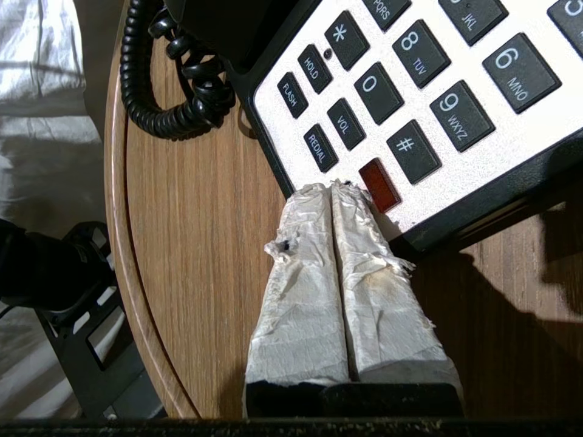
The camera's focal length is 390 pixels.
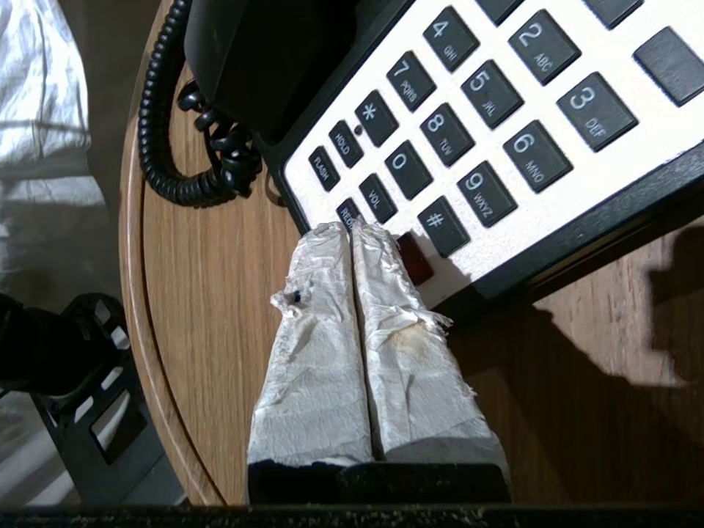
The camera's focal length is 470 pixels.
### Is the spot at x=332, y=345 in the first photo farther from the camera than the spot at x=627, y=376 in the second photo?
No.

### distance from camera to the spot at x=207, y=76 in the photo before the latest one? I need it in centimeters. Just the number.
17.1

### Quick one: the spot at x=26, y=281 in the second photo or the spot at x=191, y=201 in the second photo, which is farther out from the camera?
spot at x=26, y=281 in the second photo

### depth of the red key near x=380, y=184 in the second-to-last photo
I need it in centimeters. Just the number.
11.8

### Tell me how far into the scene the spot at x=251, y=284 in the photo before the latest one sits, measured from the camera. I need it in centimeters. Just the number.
20.1

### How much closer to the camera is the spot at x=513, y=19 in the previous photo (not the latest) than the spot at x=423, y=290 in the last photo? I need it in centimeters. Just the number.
5.6

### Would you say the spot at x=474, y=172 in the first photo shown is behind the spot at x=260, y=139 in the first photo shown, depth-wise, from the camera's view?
No.

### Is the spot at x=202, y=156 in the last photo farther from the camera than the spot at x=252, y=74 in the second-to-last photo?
Yes.

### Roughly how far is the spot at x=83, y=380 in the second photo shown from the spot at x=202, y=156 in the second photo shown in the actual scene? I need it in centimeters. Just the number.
34.7

